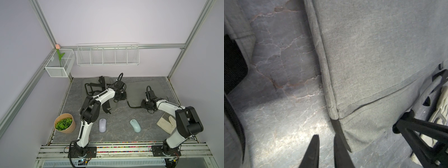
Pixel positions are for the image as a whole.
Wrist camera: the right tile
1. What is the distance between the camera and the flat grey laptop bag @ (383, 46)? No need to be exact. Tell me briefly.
Roughly 154 millimeters.
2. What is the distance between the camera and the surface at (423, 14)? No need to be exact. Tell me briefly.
Roughly 192 millimeters.
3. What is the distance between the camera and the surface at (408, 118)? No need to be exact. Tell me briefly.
Roughly 194 millimeters.
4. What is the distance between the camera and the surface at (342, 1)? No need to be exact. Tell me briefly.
Roughly 111 millimeters.
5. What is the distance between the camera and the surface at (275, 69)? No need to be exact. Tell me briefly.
Roughly 114 millimeters.
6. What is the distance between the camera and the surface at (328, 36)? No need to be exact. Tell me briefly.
Roughly 111 millimeters.
